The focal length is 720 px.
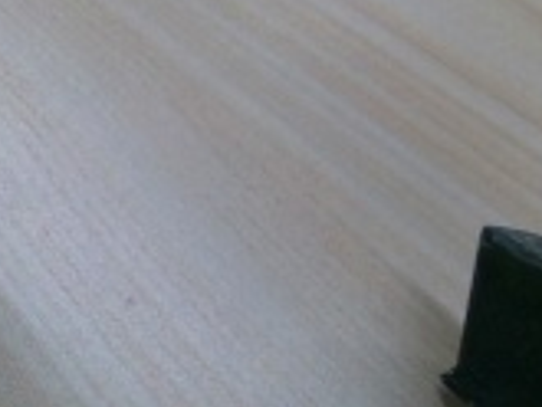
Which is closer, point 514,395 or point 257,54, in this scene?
point 514,395

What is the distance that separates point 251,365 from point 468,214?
0.045 m

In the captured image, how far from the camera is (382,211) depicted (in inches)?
4.82

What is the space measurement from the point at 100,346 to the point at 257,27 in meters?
0.069

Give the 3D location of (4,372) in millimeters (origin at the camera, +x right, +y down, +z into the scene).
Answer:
(-38, 24, 97)

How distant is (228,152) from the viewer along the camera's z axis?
123 millimetres

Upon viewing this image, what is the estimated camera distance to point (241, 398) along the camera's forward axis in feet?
0.335

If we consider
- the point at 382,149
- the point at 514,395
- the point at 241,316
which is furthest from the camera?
the point at 382,149

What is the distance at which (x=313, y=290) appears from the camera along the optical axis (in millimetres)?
113

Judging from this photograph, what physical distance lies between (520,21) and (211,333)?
3.49 inches

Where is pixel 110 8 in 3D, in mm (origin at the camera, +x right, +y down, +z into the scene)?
(-31, -38, 136)

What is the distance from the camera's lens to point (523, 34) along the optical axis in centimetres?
14.8

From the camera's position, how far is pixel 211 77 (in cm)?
13.1

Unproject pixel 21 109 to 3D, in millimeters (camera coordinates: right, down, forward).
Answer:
(-44, -17, 120)

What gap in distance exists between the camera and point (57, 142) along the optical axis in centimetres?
11.8

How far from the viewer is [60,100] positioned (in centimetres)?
12.3

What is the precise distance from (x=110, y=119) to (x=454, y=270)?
6.1cm

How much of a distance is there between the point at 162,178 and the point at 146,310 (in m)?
0.024

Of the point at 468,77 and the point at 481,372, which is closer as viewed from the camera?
the point at 481,372

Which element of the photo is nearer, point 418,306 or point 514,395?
point 514,395

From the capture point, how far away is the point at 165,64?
131 mm

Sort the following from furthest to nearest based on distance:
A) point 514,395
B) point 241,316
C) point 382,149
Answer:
point 382,149 → point 241,316 → point 514,395

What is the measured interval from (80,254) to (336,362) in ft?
0.137
